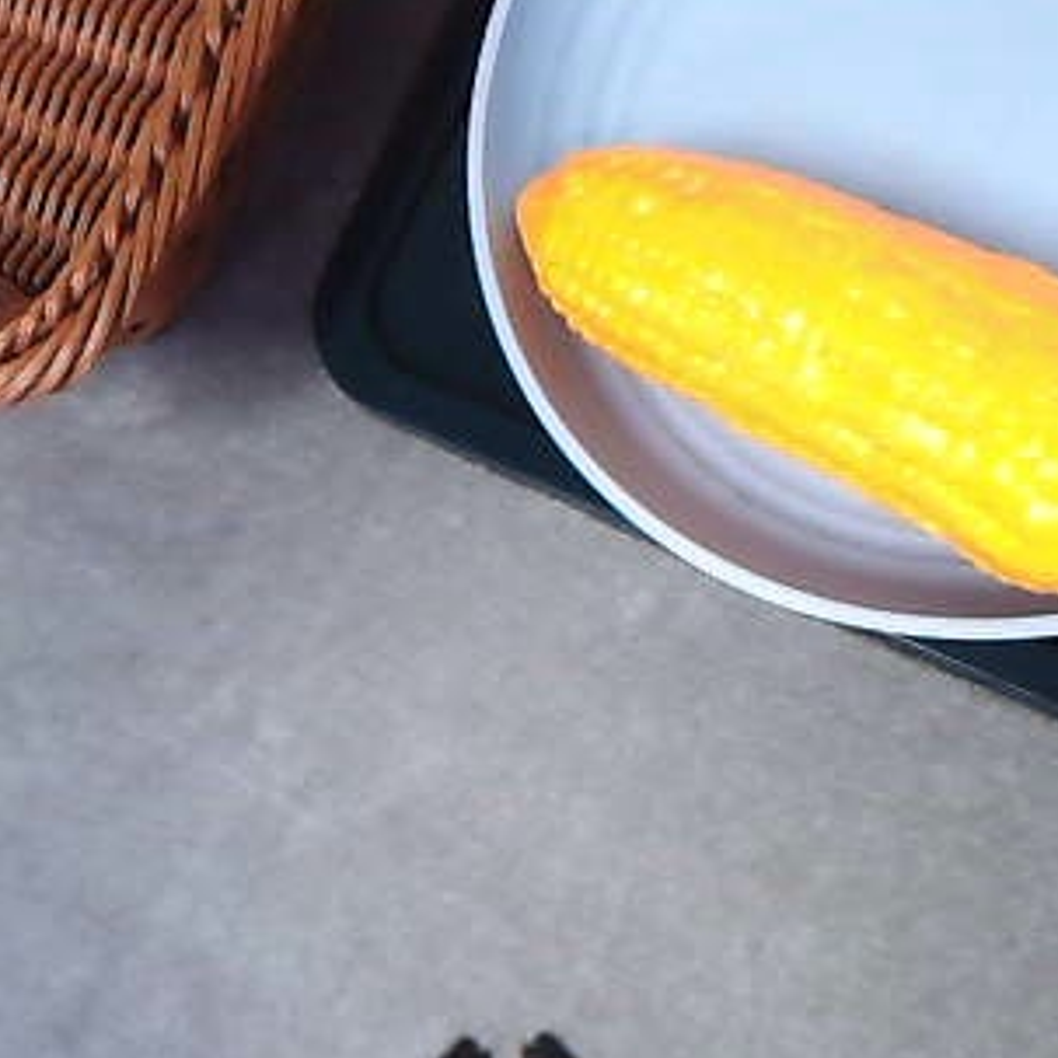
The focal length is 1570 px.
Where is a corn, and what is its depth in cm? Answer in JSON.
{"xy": [871, 364], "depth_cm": 26.2}
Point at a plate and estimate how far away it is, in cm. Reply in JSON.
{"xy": [752, 15], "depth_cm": 32.4}
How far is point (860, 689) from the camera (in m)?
0.296
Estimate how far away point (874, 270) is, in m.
0.269
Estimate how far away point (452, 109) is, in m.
0.341
